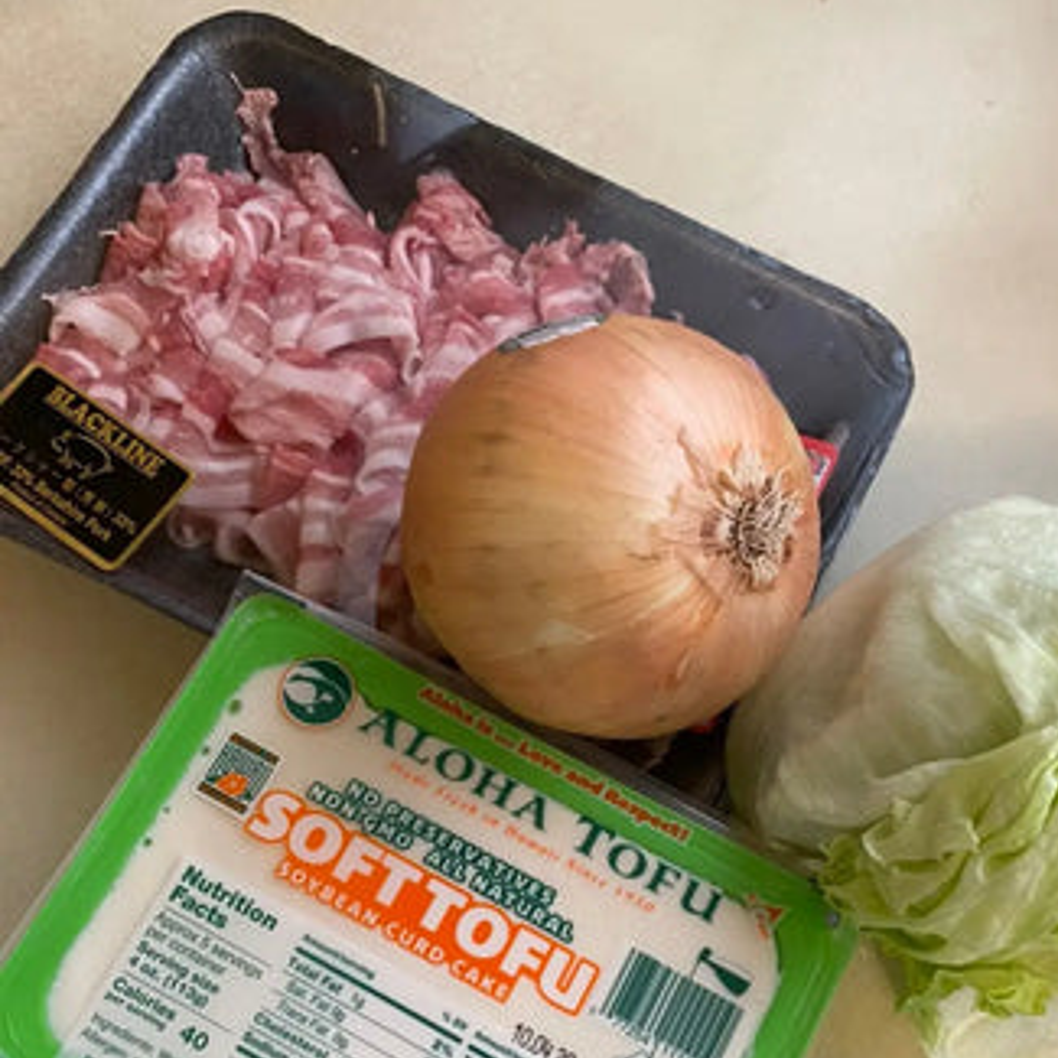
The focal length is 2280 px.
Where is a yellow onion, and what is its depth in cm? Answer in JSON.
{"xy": [610, 529], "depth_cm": 46.8}
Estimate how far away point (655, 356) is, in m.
0.481
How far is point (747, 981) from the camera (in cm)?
49.9
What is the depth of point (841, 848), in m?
0.497
